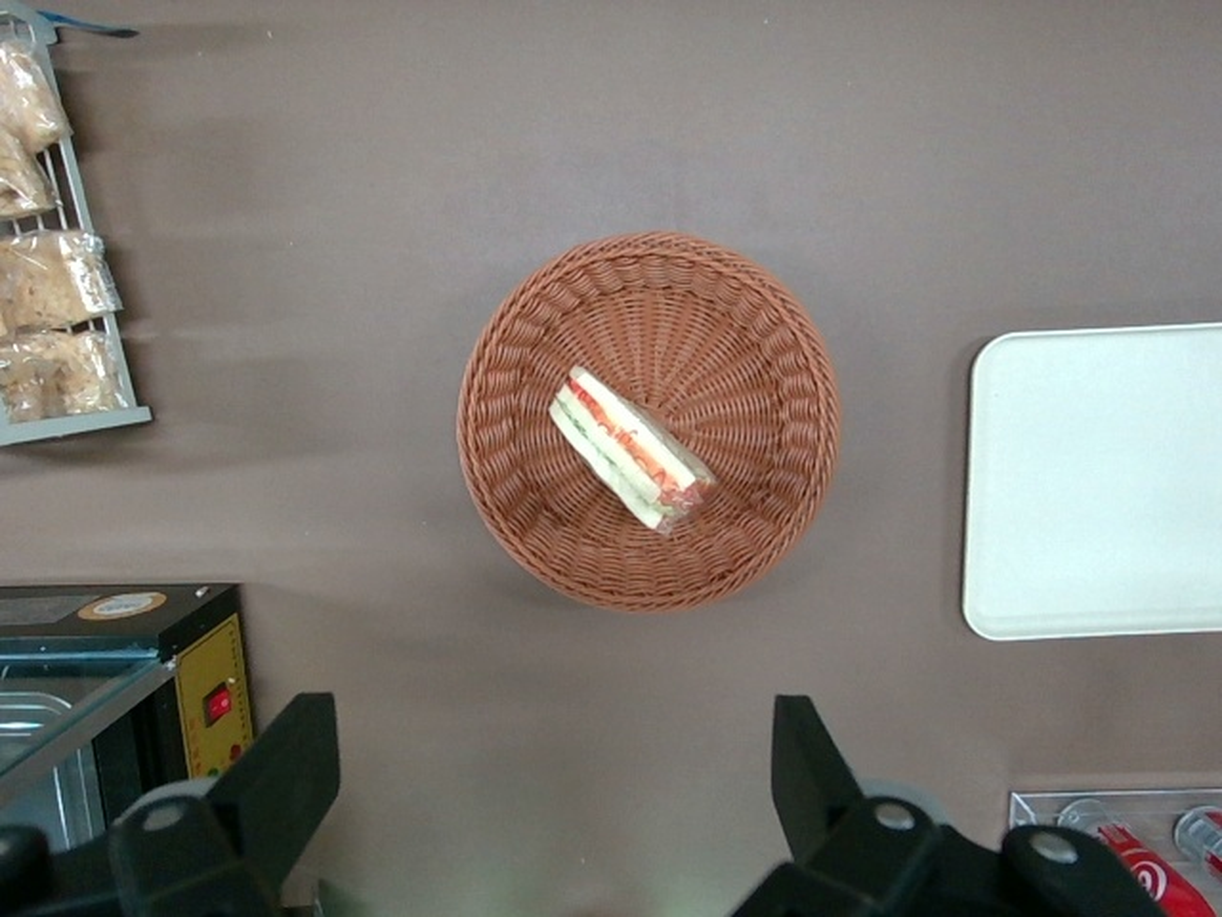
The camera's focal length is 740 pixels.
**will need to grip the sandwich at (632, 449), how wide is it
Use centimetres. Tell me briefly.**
The breadth of the sandwich at (632, 449) is about 5.6 centimetres.

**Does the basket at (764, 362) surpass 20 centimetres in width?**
Yep.

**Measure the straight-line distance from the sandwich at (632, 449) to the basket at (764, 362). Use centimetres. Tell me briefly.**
Straight-line distance, the sandwich at (632, 449) to the basket at (764, 362): 15.0 centimetres.

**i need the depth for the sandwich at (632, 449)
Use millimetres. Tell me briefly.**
The camera sees the sandwich at (632, 449) at a depth of 517 millimetres.

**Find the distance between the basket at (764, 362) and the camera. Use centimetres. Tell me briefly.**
In camera coordinates, the basket at (764, 362) has a depth of 59.4 centimetres.

